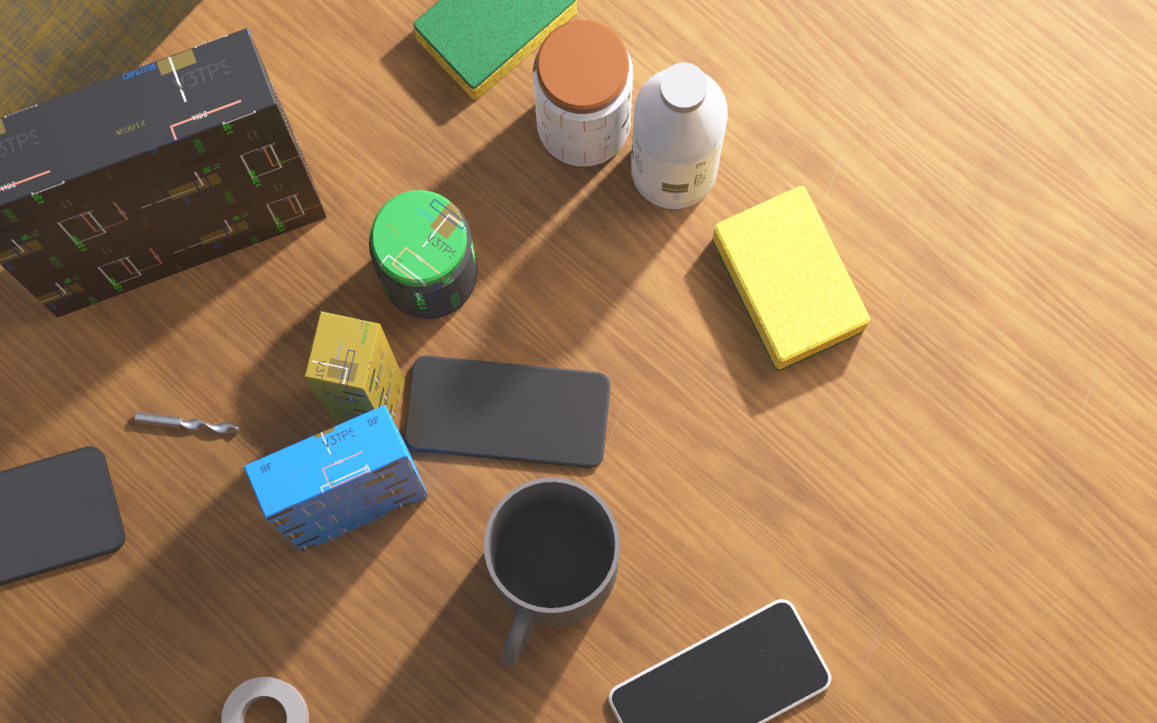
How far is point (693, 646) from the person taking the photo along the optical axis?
63.98 inches

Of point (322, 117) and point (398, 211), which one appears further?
point (322, 117)

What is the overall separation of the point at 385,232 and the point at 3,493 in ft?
1.10

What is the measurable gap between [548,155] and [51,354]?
15.05 inches

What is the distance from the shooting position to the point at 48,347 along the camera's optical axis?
1677 mm

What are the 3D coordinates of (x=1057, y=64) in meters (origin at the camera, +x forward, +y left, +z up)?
(1.711, -0.348, 0.216)

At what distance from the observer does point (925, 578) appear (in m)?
1.64

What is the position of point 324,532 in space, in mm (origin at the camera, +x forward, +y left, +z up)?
(1608, 174, -117)

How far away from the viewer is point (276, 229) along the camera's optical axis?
1.67 m

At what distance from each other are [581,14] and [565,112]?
0.17 metres

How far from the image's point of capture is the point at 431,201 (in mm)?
1581

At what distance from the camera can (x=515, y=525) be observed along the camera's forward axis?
1.65m

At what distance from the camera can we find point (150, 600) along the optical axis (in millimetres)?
1642

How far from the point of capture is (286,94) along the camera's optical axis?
171.1cm

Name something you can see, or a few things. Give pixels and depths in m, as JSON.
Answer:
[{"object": "box", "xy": [149, 175], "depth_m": 1.462}]

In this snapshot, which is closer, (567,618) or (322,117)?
(567,618)

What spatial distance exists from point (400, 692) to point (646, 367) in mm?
286
